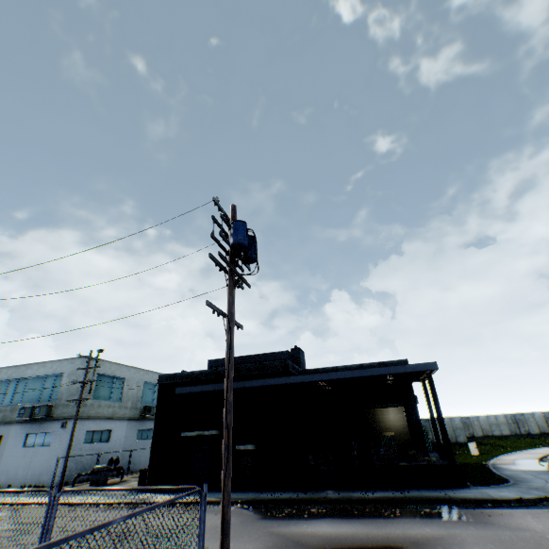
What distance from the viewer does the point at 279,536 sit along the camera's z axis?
10341mm

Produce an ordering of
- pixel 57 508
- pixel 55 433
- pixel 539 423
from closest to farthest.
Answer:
pixel 57 508
pixel 55 433
pixel 539 423

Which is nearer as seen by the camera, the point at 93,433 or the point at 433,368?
the point at 433,368

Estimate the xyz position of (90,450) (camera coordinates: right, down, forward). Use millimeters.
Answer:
(-16034, 15442, 26675)

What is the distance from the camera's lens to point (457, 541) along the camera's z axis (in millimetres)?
8800

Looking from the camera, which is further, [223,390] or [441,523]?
[223,390]

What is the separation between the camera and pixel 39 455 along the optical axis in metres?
25.2

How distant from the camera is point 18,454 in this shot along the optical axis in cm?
2581

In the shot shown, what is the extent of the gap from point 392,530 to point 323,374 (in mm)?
8132

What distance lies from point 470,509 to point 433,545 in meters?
4.73

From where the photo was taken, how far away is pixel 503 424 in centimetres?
4352

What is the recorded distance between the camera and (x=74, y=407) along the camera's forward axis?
1022 inches

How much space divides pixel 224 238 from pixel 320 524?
11.3 meters

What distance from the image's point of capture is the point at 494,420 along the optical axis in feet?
145

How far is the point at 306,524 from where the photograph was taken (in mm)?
11467

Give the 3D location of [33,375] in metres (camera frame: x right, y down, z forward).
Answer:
(-22.45, 9.57, 28.80)

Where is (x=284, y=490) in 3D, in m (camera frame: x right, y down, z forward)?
(0.60, 12.23, 16.82)

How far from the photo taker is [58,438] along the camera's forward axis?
25327mm

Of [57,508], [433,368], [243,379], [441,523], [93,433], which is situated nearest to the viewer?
[57,508]

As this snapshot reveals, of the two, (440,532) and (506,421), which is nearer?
(440,532)

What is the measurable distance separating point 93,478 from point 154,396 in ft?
38.5

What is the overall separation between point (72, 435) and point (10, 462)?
7.95 metres

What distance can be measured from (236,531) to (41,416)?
23.3 metres
